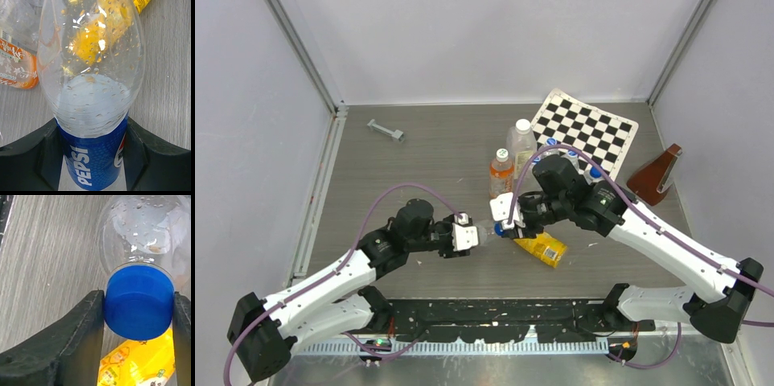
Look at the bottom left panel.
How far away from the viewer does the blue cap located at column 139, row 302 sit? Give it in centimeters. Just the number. 13.3
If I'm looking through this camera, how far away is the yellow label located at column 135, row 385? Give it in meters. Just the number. 0.331
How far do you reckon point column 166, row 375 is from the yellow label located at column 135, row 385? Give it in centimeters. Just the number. 3.7
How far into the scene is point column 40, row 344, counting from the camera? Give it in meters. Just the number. 0.091
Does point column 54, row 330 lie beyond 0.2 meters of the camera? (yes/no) No.
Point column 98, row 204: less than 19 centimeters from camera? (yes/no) No.
